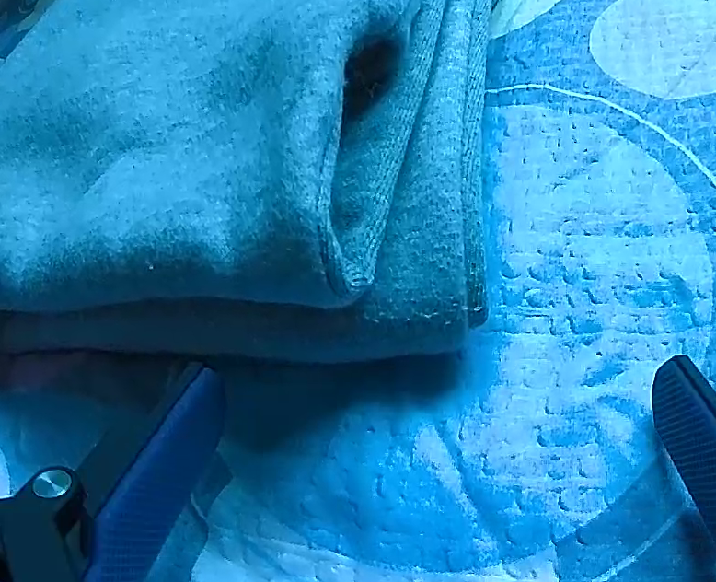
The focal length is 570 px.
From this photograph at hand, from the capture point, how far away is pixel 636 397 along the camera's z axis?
11.3 cm

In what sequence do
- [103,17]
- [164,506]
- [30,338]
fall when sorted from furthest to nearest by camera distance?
[103,17] > [30,338] > [164,506]

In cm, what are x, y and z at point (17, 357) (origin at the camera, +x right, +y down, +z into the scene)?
(-13.5, 3.1, 19.4)

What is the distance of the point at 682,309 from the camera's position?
11.9 centimetres

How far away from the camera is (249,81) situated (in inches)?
6.12

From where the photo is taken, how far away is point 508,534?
0.351 feet

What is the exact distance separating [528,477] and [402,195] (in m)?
0.070

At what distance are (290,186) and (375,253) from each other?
23 mm

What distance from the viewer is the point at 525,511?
0.355ft

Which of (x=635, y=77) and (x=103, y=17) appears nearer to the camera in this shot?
(x=635, y=77)

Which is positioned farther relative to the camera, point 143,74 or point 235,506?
point 143,74

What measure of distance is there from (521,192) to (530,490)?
0.278ft

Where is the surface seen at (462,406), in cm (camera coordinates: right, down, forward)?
(2.3, 2.7, 12.7)

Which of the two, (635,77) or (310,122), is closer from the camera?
(310,122)

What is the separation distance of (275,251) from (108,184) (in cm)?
7.4

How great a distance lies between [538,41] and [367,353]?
0.456ft

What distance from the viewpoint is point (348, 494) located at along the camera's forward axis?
0.124 metres

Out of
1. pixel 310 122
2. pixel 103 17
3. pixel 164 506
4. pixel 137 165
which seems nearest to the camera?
pixel 164 506

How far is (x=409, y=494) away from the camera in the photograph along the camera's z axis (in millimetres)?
119

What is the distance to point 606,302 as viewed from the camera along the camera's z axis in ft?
0.420

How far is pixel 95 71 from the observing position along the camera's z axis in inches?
7.73

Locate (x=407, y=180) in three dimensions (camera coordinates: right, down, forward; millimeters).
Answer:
(12, -26, 133)

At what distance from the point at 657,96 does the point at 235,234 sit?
13.8cm
